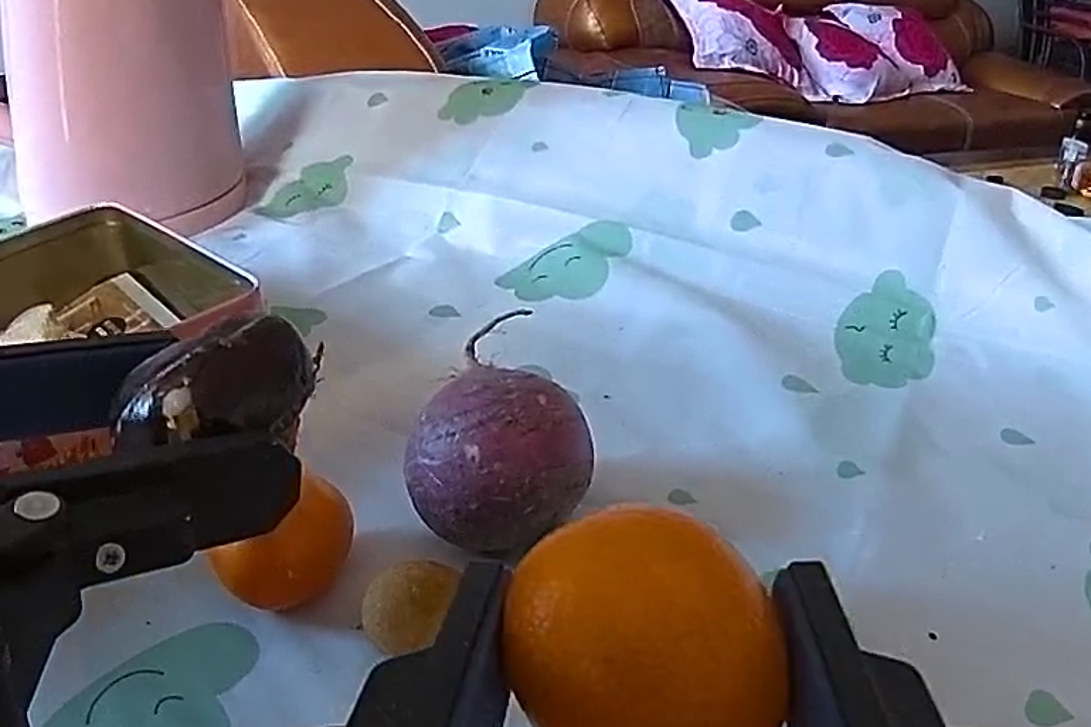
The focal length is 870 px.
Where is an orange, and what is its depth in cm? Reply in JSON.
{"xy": [639, 628], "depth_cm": 9.9}
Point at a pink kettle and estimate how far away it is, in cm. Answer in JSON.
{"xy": [119, 91], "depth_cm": 37.1}
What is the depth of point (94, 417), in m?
0.148
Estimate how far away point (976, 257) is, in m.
0.360
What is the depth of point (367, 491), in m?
0.254
